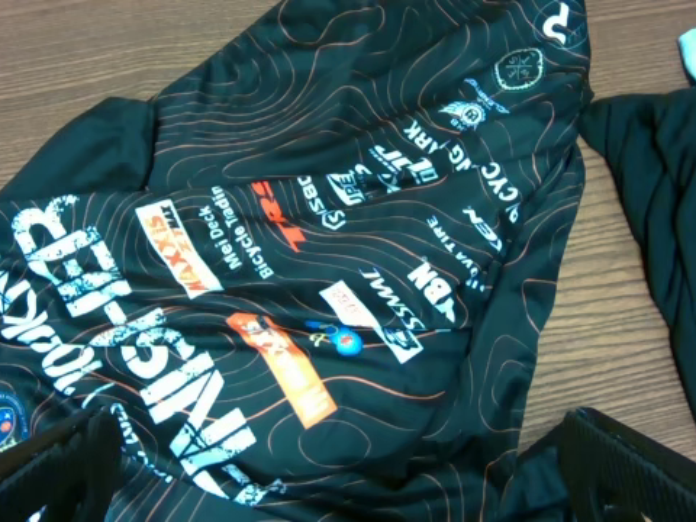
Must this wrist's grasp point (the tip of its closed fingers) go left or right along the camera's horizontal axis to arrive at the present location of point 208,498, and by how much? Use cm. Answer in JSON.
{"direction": "left", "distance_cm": 8.8}

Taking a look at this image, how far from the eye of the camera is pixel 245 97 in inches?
14.94

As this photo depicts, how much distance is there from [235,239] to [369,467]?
0.179m

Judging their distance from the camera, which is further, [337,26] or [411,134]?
[337,26]

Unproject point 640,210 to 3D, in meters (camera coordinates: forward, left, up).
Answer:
(0.348, -0.215, 0.037)

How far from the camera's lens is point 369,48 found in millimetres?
393

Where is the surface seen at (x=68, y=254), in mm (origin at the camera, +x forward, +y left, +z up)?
(320, 193, 5)

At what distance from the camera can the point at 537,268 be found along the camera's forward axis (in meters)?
0.336

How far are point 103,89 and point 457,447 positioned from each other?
1.261ft

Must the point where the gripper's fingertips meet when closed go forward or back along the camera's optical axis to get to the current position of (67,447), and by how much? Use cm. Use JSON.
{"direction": "back", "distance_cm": 1.9}

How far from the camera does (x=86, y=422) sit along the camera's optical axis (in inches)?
3.25

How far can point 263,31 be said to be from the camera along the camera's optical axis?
0.394 m

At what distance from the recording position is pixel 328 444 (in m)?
0.310

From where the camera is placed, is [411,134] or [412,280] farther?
[411,134]

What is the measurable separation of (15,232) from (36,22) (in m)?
0.204

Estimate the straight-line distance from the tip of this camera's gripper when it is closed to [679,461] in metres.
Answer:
0.057

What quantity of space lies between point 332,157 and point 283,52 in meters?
0.106

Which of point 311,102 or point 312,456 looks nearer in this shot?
point 312,456

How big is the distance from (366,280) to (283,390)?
0.095 metres

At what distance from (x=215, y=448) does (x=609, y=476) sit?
0.909 feet

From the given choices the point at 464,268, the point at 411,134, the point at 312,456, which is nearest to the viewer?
the point at 312,456

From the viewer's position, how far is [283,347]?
1.067ft

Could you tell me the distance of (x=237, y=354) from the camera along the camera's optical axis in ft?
1.059

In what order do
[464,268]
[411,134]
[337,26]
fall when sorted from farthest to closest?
[337,26] > [411,134] > [464,268]

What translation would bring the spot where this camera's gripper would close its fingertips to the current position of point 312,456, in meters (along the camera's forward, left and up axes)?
(0.213, 0.021, -0.093)

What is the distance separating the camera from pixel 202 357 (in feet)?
1.056

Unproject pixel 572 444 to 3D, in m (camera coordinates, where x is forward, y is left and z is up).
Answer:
(0.092, -0.043, -0.036)
